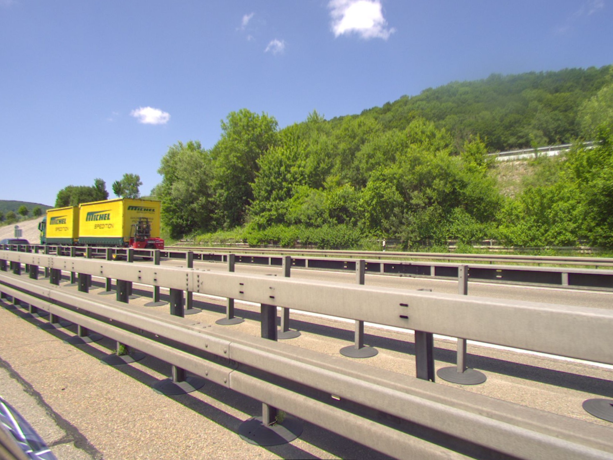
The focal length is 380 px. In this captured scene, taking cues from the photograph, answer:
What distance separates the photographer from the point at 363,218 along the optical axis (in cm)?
2666

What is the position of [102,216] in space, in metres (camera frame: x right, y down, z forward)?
(-14.28, -0.94, 27.08)

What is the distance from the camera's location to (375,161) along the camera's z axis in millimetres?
28653

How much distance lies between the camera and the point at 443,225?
22840mm

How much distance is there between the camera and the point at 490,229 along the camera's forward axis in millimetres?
21484

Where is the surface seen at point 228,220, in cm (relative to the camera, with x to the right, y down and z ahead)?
(-779, -88, 3869)

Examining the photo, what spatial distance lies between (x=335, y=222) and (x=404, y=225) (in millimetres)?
5689

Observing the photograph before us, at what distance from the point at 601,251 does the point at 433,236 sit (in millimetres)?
8169

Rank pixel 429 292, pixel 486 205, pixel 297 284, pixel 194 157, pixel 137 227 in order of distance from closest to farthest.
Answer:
1. pixel 429 292
2. pixel 297 284
3. pixel 486 205
4. pixel 137 227
5. pixel 194 157

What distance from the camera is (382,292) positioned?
34.2ft

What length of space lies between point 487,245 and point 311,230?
12.8 metres

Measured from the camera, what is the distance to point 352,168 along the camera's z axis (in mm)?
32982

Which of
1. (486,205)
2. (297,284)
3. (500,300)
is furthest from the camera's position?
(486,205)

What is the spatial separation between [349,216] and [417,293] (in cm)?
1809

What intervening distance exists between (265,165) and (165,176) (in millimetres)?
16665

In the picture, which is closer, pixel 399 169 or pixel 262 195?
pixel 399 169

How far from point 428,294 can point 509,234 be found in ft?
44.0

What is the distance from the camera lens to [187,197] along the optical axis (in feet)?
131

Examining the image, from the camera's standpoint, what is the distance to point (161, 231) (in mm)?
24399

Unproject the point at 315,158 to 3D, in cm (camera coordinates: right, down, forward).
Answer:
(77, -607, 3325)

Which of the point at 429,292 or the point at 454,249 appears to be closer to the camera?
the point at 429,292

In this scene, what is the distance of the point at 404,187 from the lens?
949 inches

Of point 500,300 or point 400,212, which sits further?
point 400,212
